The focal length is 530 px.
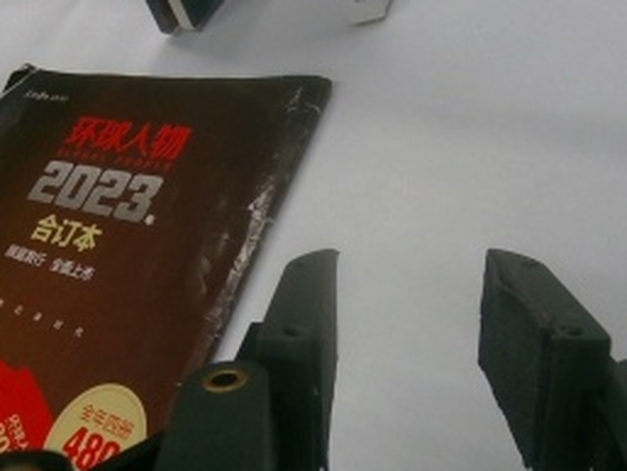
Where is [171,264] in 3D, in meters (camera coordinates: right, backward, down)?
(-0.053, -0.208, 0.011)

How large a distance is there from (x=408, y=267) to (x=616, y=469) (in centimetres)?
11.2

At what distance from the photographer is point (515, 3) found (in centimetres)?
21.2

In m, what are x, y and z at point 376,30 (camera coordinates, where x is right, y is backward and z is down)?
(0.028, -0.235, -0.090)

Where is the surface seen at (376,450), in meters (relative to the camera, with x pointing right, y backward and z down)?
(0.018, -0.148, 0.061)

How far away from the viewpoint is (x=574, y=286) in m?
0.149

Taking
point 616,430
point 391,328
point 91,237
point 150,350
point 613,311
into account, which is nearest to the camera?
point 616,430

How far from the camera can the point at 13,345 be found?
0.221m

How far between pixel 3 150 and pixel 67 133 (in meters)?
0.041

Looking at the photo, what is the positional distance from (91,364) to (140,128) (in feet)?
0.373

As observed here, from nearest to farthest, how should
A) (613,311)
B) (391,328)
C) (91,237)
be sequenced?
(613,311) < (391,328) < (91,237)

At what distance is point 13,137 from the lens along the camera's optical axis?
0.970 ft

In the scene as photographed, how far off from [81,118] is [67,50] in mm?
78

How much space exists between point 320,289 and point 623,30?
170 mm

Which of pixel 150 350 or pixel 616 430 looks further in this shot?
pixel 150 350

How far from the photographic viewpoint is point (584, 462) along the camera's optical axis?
0.071 metres

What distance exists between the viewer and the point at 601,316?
0.142 m

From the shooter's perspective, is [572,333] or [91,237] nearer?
[572,333]

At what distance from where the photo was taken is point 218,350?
0.187 m

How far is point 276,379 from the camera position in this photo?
2.87 inches

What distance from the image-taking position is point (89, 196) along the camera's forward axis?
0.814ft

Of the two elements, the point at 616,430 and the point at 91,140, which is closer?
the point at 616,430
